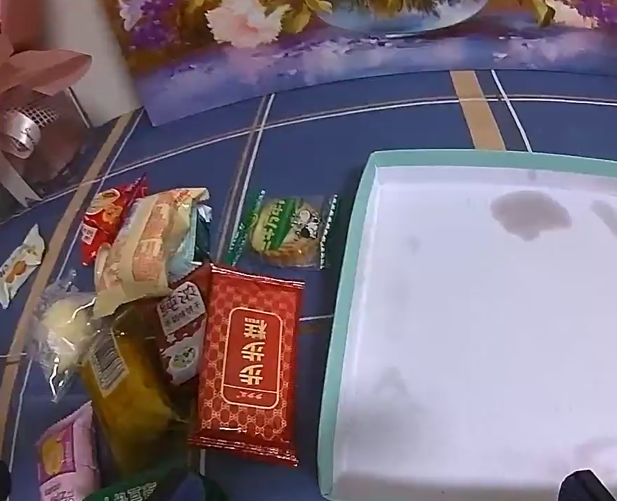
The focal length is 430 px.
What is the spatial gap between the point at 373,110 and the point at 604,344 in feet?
0.952

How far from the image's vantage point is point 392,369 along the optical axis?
0.226 metres

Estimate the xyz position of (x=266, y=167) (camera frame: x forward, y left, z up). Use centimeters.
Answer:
(37.7, 3.8, 7.5)

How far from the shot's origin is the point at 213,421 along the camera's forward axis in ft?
0.679

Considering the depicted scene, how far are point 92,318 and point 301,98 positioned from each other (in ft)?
0.987

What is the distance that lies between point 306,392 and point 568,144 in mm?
293

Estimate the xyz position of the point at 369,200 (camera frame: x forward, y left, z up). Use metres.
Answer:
(0.287, -0.040, 0.034)

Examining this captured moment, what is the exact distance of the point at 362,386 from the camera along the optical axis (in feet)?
0.734

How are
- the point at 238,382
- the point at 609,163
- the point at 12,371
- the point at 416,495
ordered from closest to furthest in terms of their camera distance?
the point at 416,495 < the point at 238,382 < the point at 609,163 < the point at 12,371

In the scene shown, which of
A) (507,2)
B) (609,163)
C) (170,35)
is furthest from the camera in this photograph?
(170,35)

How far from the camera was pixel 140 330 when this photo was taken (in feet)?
0.890

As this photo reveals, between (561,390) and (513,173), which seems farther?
(513,173)

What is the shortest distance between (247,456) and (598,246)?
0.845 ft

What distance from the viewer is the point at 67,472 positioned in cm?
20.7

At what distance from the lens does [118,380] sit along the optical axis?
0.757ft

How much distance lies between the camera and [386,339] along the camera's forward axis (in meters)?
0.238

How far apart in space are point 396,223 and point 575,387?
159 mm

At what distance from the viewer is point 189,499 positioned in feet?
0.286

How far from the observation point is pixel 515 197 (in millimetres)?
281

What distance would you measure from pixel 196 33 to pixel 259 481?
1.438ft

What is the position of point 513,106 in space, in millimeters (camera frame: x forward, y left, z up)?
(357, -184, 145)

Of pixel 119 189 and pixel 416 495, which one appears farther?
pixel 119 189

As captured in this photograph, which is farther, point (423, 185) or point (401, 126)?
point (401, 126)
